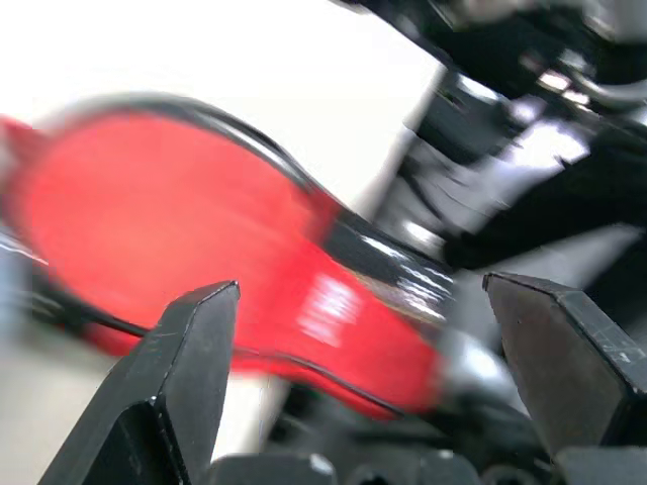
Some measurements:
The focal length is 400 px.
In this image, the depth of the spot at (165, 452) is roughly 63 mm.
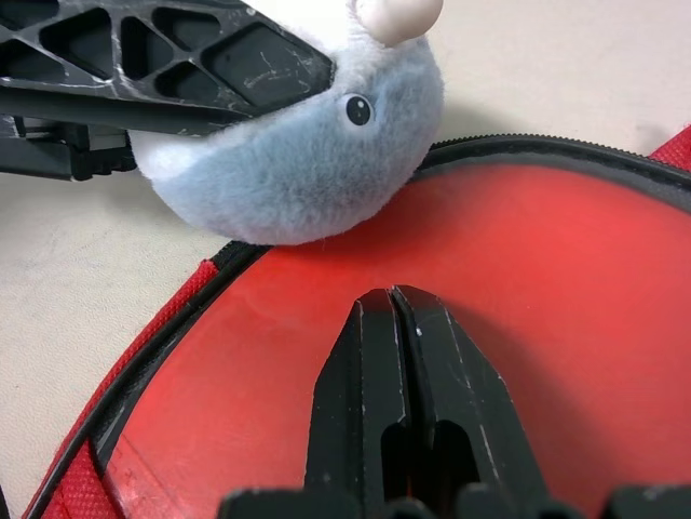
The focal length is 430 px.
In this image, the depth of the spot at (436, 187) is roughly 118 mm.
